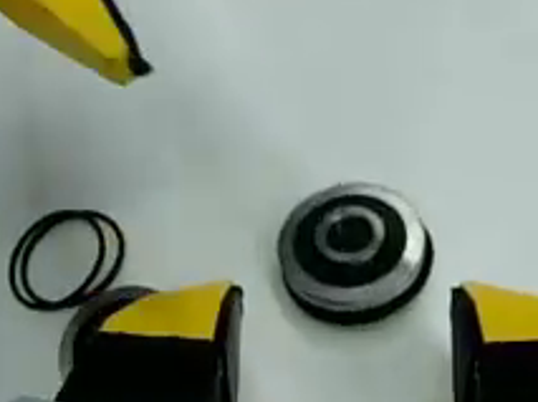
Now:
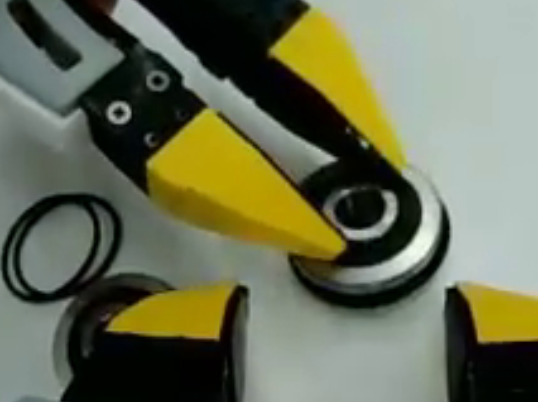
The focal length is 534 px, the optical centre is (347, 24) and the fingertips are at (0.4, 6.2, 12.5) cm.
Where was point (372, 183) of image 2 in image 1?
[361, 208]
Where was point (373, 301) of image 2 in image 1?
[361, 318]
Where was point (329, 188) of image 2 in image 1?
[320, 212]
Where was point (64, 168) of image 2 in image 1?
[71, 184]
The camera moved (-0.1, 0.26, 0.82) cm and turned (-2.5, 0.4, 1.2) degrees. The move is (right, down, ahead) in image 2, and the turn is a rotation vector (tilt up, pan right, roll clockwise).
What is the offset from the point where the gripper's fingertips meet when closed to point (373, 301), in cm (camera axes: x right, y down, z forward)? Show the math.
Match in image 1: (361, 318)
Lens distortion: too large to triangulate
Estimated depth ≈ 12.1 cm
Right of the camera ≈ 0.6 cm
Down from the camera ≈ 6.9 cm
From the fingertips = (right, down, depth) − fingertips = (0.6, 6.9, 12.1) − (0.4, 6.2, 12.5) = (0.2, 0.7, -0.4) cm
Would closing now pinch that exact spot? yes
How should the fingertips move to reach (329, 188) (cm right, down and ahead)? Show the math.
Match in image 1: (320, 212)
Lens distortion: small
Without the rotation = (320, 212) rotated by (2.5, -0.4, -1.2) degrees = (320, 187)
Disparity in x = 320 − 329 = -9 px, too small to triangulate
Estimated depth ≈ 13.5 cm
Right of the camera ≈ -0.5 cm
Down from the camera ≈ 4.3 cm
From the fingertips = (right, down, depth) − fingertips = (-0.5, 4.3, 13.5) − (0.4, 6.2, 12.5) = (-0.9, -1.9, 1.0) cm
Would closing now pinch that exact spot? no
